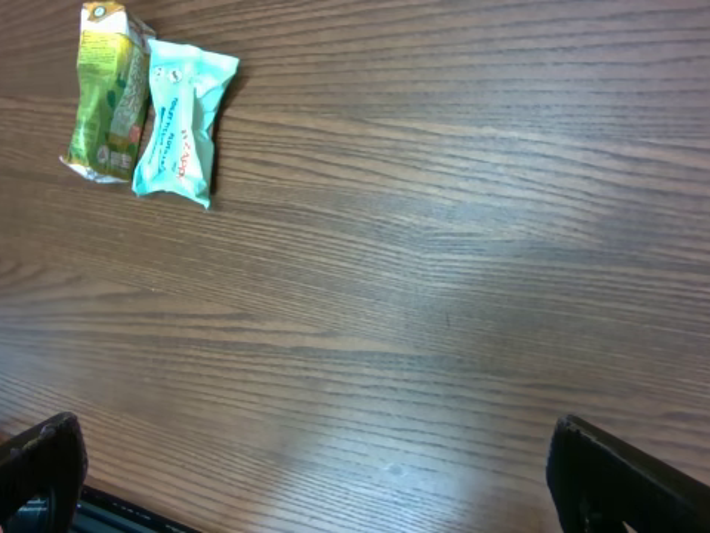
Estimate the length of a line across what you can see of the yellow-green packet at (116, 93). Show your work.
Physical size ≈ 5.0 cm
Edges: (80, 88), (145, 97)
Size in pixels = √((145 − 80)² + (97 − 88)²) = 66 px
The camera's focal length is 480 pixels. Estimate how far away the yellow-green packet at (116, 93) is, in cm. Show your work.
Depth = focal length × physical size ÷ size in pixels = 480 × 5.0 ÷ 66 = 36.4 cm
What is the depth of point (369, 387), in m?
0.37
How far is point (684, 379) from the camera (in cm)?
29.9
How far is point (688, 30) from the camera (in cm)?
29.1
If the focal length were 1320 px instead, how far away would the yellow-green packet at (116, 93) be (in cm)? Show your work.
Depth = focal length × physical size ÷ size in pixels = 1320 × 5.0 ÷ 66 = 100.0 cm
